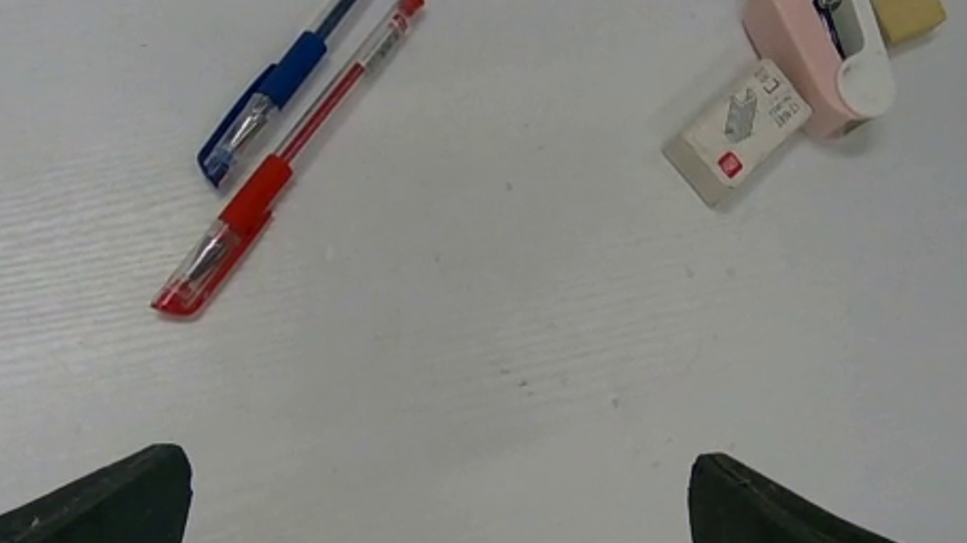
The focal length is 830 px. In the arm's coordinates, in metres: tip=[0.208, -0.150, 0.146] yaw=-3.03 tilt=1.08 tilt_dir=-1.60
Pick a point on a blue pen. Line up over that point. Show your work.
Blue pen: at (276, 83)
Going straight down, the gripper lands at: (352, 492)
Gap right in the image: about -0.031 m
Gap up in the image: about 0.137 m
Image right, in the arm's axes = (cos(yaw), sin(yaw)) = (cos(-3.03), sin(-3.03)) = (-0.994, -0.111)
Image up, in the arm's axes = (-sin(yaw), cos(yaw)) = (0.111, -0.994)
Move = gap right * image right + gap up * image up = -0.031 * (-0.994, -0.111) + 0.137 * (0.111, -0.994) = (0.046, -0.133) m
New position = tip + move = (0.208, -0.150) + (0.046, -0.133) = (0.254, -0.283) m
Distance to move = sqrt(0.046^2 + (-0.133)^2) = 0.141 m
Already lined up (within 0.02 m)? 0.141 >= 0.02, so no
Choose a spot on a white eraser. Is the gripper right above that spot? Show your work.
White eraser: at (749, 124)
Going straight down, the gripper lands at: (352, 492)
Gap right in the image: about 0.144 m
Gap up in the image: about 0.139 m
Image right, in the arm's axes = (cos(yaw), sin(yaw)) = (cos(-3.03), sin(-3.03)) = (-0.994, -0.111)
Image up, in the arm's axes = (-sin(yaw), cos(yaw)) = (0.111, -0.994)
Move = gap right * image right + gap up * image up = 0.144 * (-0.994, -0.111) + 0.139 * (0.111, -0.994) = (-0.128, -0.154) m
New position = tip + move = (0.208, -0.150) + (-0.128, -0.154) = (0.080, -0.304) m
Distance to move = sqrt((-0.128)^2 + (-0.154)^2) = 0.200 m
Lined up (within 0.02 m)? 0.200 >= 0.02, so no
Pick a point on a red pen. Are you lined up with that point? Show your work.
Red pen: at (244, 219)
Going straight down, the gripper lands at: (352, 492)
Gap right in the image: about -0.038 m
Gap up in the image: about 0.089 m
Image right, in the arm's axes = (cos(yaw), sin(yaw)) = (cos(-3.03), sin(-3.03)) = (-0.994, -0.111)
Image up, in the arm's axes = (-sin(yaw), cos(yaw)) = (0.111, -0.994)
Move = gap right * image right + gap up * image up = -0.038 * (-0.994, -0.111) + 0.089 * (0.111, -0.994) = (0.048, -0.084) m
New position = tip + move = (0.208, -0.150) + (0.048, -0.084) = (0.256, -0.234) m
Distance to move = sqrt(0.048^2 + (-0.084)^2) = 0.097 m
Lined up (within 0.02 m)? 0.097 >= 0.02, so no
